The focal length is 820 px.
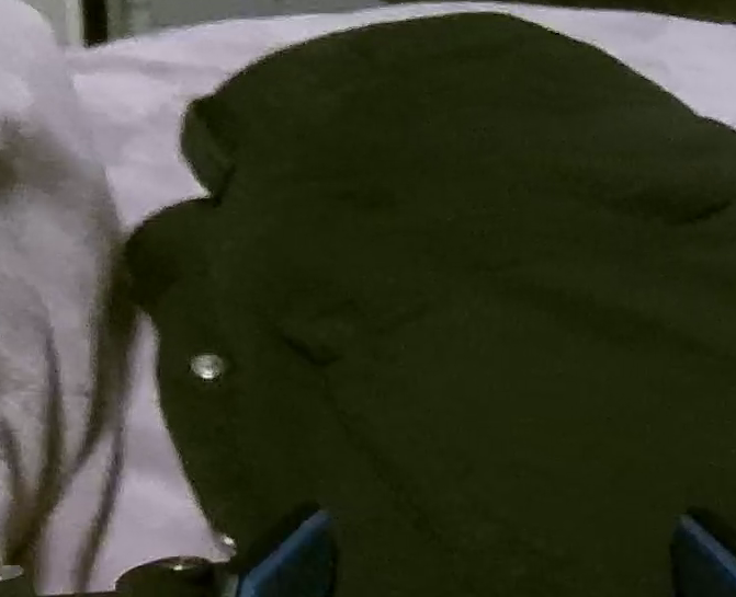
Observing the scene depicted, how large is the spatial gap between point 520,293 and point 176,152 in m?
0.215

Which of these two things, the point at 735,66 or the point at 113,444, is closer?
the point at 113,444

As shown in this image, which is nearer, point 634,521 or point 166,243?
point 634,521

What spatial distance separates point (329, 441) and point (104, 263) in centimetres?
9.6

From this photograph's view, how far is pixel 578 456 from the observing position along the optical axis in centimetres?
15.0

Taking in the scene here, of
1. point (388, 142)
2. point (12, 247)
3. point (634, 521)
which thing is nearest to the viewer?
point (634, 521)

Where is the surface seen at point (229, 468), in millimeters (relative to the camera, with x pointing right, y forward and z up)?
(-28, 159, -34)

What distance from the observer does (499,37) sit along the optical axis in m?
0.263

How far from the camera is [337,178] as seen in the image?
0.710 feet

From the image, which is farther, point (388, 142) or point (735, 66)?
point (735, 66)

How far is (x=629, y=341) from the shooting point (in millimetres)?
171

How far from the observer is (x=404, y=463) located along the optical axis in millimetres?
152

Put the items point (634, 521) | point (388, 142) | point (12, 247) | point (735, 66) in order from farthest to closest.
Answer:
1. point (735, 66)
2. point (388, 142)
3. point (12, 247)
4. point (634, 521)

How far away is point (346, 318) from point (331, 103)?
8.2cm

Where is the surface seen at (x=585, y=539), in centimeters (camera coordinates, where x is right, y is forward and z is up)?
(3.8, 13.7, -4.4)

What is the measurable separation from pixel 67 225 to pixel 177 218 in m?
0.039

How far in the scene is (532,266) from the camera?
0.189 m

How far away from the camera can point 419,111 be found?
9.20 inches

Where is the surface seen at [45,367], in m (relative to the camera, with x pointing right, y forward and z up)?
(-0.076, 0.179, -0.015)

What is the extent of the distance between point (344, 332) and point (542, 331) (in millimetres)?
43

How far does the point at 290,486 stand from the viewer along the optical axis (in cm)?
15.3

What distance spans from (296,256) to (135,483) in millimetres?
72

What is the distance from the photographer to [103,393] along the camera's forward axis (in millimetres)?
206
